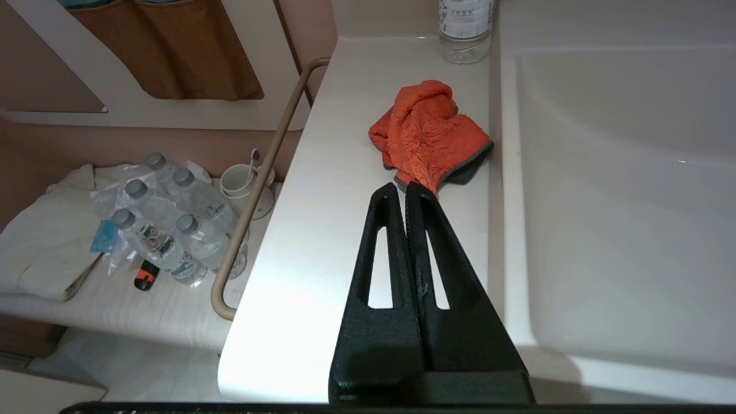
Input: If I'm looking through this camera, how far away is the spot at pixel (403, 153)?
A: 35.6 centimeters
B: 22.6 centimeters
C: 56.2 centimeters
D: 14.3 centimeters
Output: A
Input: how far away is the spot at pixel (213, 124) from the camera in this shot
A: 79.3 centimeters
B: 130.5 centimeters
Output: A
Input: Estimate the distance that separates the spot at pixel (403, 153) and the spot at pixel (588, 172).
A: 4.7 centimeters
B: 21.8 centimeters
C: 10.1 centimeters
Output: B
